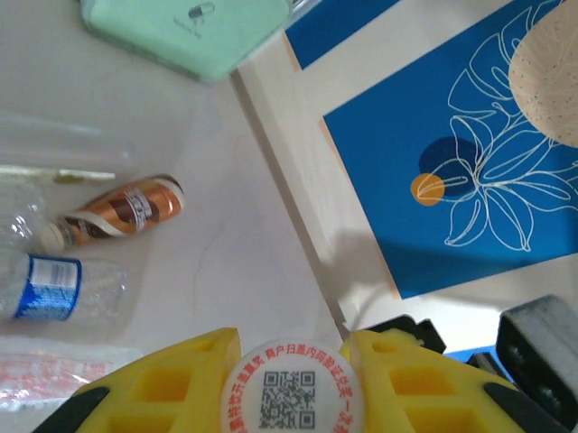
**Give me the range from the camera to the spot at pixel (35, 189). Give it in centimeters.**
approximately 33.0 centimeters

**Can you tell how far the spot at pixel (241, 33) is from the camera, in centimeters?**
approximately 57.6 centimeters

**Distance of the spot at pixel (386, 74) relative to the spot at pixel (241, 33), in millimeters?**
approximately 285 millimeters

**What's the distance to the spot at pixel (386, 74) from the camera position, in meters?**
approximately 0.678 meters

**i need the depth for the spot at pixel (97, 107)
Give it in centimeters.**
approximately 46.5 centimeters

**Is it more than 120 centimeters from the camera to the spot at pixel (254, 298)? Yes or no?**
no

